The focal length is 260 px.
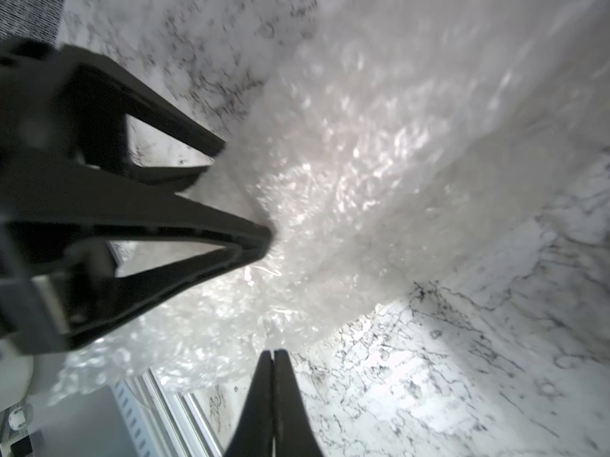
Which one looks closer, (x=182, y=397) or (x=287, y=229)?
(x=287, y=229)

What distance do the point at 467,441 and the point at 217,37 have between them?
0.282m

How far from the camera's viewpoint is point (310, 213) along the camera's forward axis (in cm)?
9.8

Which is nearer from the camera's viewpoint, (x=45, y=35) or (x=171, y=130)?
(x=171, y=130)

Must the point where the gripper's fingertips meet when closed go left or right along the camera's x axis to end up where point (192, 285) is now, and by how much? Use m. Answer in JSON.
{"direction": "left", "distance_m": 0.032}

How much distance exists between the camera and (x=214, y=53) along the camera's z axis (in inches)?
7.68

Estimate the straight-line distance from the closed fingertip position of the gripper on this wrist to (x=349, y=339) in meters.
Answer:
0.070

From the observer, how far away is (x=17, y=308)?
0.188 feet

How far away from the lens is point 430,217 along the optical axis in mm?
134

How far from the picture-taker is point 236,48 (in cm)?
18.5

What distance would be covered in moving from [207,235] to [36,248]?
0.042 metres

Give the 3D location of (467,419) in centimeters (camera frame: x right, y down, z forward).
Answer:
(7.5, 8.3, 13.1)

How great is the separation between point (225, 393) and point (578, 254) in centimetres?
22.4

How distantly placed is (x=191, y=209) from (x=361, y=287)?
0.103m

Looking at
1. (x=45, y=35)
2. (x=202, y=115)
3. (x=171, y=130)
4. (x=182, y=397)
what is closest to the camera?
(x=171, y=130)

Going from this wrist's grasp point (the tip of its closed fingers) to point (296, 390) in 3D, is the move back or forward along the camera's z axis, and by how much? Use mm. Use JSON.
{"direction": "back", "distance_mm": 21}

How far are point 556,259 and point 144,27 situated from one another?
0.352 metres

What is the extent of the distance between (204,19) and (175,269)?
8.21 inches

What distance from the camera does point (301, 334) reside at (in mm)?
158

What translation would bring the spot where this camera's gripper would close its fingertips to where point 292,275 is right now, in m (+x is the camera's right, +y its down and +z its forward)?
(0.005, -0.029, 0.020)

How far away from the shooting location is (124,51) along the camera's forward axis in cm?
25.5

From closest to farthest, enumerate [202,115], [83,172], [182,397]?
[83,172]
[202,115]
[182,397]

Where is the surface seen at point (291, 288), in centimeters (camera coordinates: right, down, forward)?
(-0.8, 2.7, 12.6)

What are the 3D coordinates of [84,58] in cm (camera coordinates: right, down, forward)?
(-8.4, -6.1, 8.7)

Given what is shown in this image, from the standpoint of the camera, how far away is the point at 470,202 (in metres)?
0.127

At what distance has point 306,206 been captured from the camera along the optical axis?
9.8 centimetres

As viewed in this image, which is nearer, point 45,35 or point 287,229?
point 287,229
